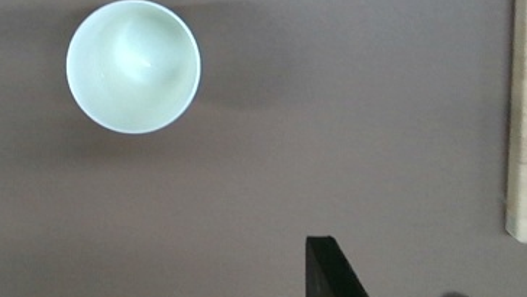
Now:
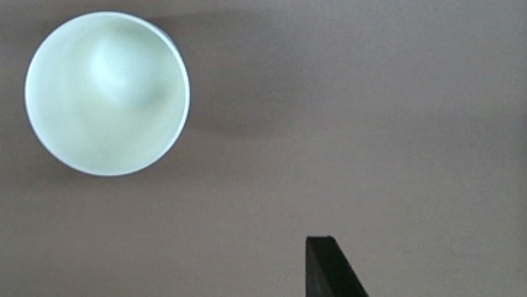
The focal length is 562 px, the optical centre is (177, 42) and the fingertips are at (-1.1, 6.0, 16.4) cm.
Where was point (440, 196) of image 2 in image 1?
[412, 161]
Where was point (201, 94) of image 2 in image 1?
[209, 72]
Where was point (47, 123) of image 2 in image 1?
[82, 91]
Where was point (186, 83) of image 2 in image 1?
[197, 62]
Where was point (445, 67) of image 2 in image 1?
[415, 50]
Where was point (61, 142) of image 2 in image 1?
[92, 105]
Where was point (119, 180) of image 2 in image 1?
[135, 145]
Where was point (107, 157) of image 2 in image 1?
[130, 117]
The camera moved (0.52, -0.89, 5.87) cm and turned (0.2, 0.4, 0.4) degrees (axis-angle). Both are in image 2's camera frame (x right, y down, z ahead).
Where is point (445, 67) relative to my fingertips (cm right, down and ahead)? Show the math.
Same point in image 1: (415, 50)
Lens distortion: small
Corrected for the turn = (415, 50) rotated by (-0.2, -0.4, -0.4) degrees = (410, 50)
Disparity in x = 410 - 445 = -35 px
Pixels from centre = 410 - 177 = 233 px
Depth = (focal length * move right - pixels from centre * move ahead) / disparity = (562 * 0.52 - 233 * 5.87) / (-35) = (292.24 - 1367.71) / (-35) = -1075.47 / (-35) = 30.7 cm
Right of the camera = (x - centre x) * depth / focal length = (445 - 177) * 30.7 / 562 = 14.6 cm
Down from the camera = (y - centre y) * depth / focal length = (67 - 42) * 30.7 / 562 = 1.4 cm
From the fingertips = (right, down, depth) - fingertips = (14.6, 1.4, 30.7) - (-1.1, 6.0, 16.4) = (15.7, -4.6, 14.3) cm
Between the fingers? no
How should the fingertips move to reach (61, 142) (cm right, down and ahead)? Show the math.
Same point in image 1: (92, 105)
Lens distortion: small
Corrected for the turn = (92, 105) rotated by (-0.2, -0.4, -0.4) degrees = (88, 108)
Disparity in y = 108 - 142 = -34 px
Pixels from centre = 108 - 42 = 66 px
Depth = (focal length * move down - pixels from centre * move ahead) / disparity = (562 * (-0.89) - 66 * 5.87) / (-34) = (-500.18 - 387.42) / (-34) = -887.6 / (-34) = 26.1 cm
Right of the camera = (x - centre x) * depth / focal length = (61 - 177) * 26.1 / 562 = -5.4 cm
Down from the camera = (y - centre y) * depth / focal length = (142 - 42) * 26.1 / 562 = 4.6 cm
From the fingertips = (right, down, depth) - fingertips = (-5.4, 4.6, 26.1) - (-1.1, 6.0, 16.4) = (-4.3, -1.4, 9.7) cm
Between the fingers? no
